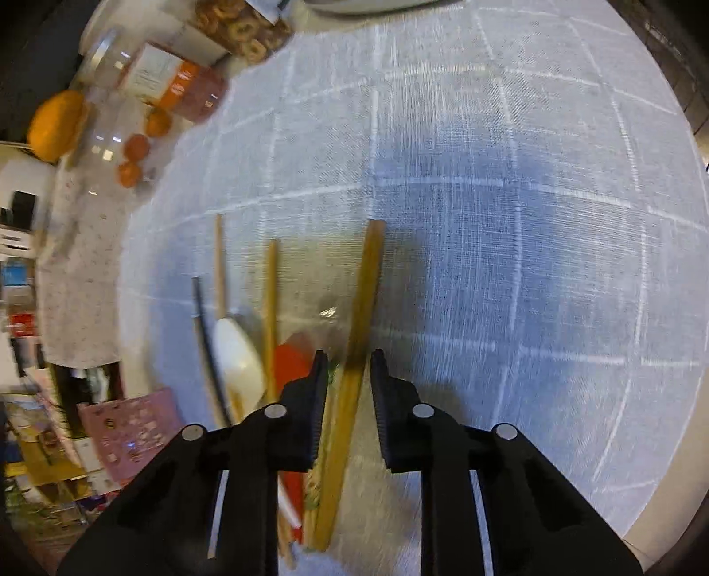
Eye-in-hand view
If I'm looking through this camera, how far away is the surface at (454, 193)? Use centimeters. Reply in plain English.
Measured from the camera, the surface at (454, 193) is 10.9 cm away.

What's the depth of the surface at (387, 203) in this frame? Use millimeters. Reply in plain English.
Seen from the camera, the surface at (387, 203) lies at a depth of 123 mm.

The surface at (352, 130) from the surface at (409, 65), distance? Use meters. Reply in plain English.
The 3D distance between the surface at (352, 130) and the surface at (409, 65) comes to 0.056 m.

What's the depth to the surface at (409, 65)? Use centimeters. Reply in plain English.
Seen from the camera, the surface at (409, 65) lies at a depth of 11.4 cm.

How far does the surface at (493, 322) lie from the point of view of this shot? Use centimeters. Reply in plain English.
The camera is separated from the surface at (493, 322) by 10.3 cm.

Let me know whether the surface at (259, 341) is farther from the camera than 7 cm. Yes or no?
Yes

